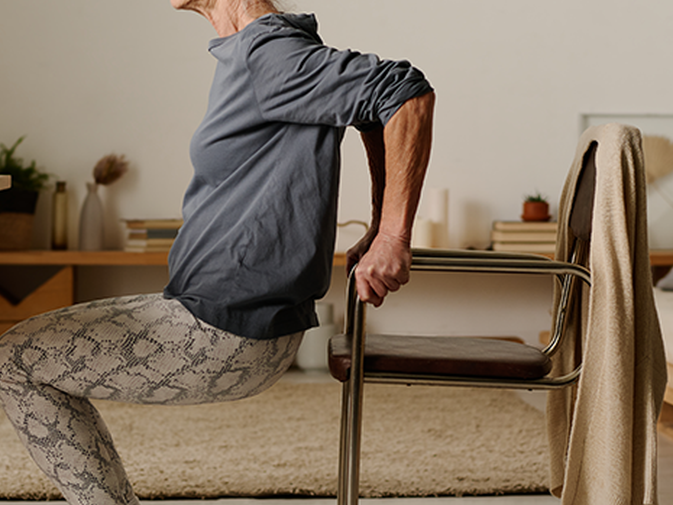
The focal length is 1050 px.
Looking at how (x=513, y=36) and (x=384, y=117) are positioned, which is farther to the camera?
(x=513, y=36)

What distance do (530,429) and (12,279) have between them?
2.40 m

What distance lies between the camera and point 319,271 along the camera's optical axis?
5.97ft

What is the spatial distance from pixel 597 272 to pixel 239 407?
2077mm

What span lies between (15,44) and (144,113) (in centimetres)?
66

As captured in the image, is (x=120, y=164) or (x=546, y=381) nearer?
(x=546, y=381)

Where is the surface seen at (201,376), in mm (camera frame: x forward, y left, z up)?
(1827, 235, -217)

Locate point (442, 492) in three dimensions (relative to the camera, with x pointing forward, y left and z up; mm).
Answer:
(2788, -274, -627)

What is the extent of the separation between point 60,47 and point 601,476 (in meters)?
3.55

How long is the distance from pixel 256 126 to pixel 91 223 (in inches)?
118

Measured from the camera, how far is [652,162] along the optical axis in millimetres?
5061

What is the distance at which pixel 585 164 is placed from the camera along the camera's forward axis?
213 cm

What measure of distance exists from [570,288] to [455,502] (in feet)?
2.72

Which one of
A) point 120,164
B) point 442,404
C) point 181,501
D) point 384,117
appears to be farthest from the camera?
point 120,164

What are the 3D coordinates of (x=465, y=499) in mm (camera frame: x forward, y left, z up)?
(2753, -330, -637)

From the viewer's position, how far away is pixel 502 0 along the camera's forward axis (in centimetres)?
496

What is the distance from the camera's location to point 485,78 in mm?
4973

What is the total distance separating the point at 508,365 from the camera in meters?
1.94

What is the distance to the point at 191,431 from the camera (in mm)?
3335

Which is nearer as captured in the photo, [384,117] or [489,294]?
[384,117]

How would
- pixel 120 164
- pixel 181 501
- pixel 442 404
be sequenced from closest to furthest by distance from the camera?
pixel 181 501 → pixel 442 404 → pixel 120 164

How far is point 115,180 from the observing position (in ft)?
15.6

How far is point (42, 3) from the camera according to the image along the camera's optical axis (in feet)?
15.4
